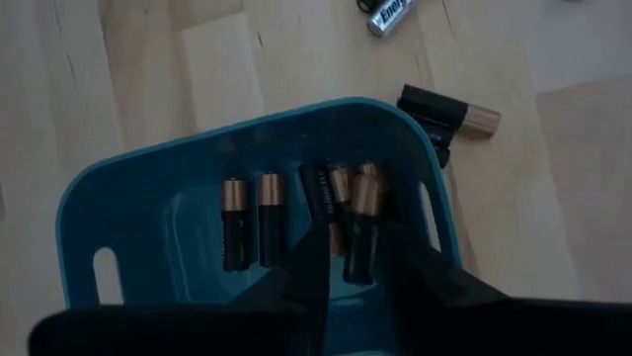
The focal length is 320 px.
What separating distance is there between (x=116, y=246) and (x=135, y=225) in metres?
0.01

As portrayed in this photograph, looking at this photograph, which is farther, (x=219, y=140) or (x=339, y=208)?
(x=339, y=208)

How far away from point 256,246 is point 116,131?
0.12m

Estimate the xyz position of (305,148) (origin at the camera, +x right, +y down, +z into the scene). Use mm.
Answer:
(-6, -16, 165)

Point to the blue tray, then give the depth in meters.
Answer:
[129, 227], 0.163 meters

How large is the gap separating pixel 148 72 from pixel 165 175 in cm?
7.6

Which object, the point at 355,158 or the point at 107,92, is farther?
the point at 107,92

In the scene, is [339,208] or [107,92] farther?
[107,92]

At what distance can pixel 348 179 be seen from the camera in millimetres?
163

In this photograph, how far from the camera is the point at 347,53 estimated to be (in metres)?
0.18

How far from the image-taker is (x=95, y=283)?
0.14 metres

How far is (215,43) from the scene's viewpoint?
18.9 cm

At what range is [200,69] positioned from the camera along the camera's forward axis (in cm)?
19.0

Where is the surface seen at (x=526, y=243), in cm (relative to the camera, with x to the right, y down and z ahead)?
(10.6, 3.2, 16.2)

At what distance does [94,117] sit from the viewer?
0.20 metres

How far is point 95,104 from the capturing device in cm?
20.1

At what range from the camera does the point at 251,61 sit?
18.6 cm

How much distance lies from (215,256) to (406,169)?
0.12 m
